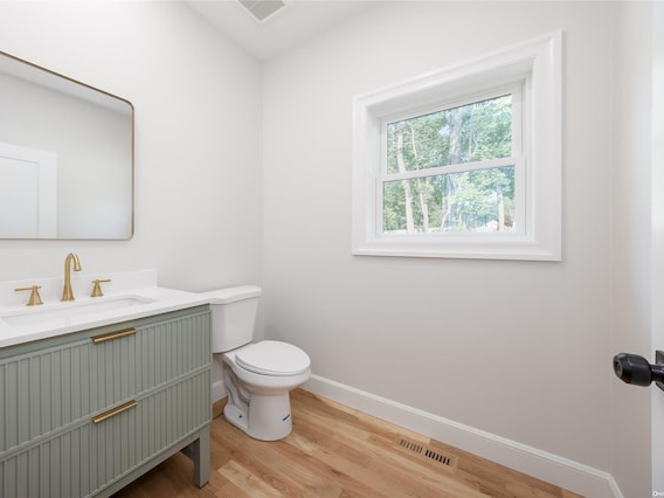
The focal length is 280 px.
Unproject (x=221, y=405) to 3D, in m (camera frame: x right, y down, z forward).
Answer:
(-0.76, 1.06, 1.88)

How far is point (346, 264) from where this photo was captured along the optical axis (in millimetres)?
1916

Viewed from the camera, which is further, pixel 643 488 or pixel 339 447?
pixel 339 447

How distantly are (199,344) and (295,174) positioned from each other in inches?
53.6

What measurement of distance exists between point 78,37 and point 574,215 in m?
2.43

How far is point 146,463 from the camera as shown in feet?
3.56

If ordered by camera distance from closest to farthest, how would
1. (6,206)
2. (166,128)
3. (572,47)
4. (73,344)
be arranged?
(73,344) < (6,206) < (572,47) < (166,128)

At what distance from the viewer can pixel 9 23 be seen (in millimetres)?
1089

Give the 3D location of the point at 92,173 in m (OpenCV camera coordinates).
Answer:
(-1.19, -0.37, 1.34)

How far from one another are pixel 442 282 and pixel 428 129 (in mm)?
979

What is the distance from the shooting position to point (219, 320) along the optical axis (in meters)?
1.66

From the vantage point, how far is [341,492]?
126 centimetres

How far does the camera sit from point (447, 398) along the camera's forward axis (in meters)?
1.60

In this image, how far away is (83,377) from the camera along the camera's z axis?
0.89 metres

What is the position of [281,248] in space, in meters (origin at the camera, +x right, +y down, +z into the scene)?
(-0.41, -0.01, 2.21)

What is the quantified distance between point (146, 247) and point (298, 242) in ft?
3.22

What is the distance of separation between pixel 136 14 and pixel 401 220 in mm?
1923

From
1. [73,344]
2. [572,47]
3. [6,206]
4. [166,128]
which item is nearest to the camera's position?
[73,344]

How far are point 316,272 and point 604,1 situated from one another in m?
1.93

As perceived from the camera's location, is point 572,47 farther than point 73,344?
Yes

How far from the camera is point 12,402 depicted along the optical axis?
2.48ft

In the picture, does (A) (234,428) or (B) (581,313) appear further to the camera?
(A) (234,428)

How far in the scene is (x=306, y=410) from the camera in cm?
186
